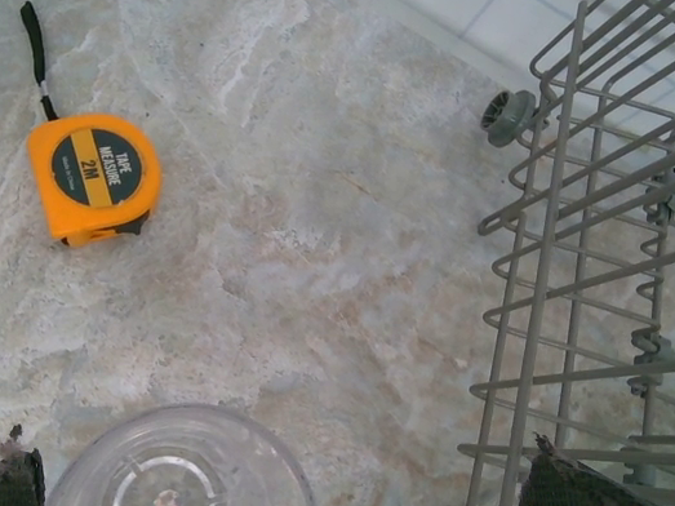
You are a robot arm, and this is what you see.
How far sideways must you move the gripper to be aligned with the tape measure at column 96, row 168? 8.8 cm left
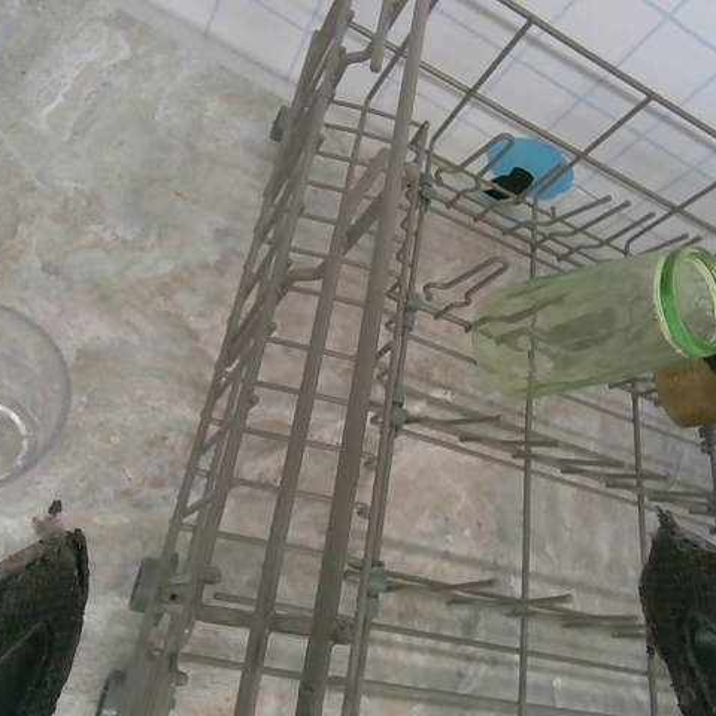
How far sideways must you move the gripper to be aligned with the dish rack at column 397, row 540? 2.4 cm right
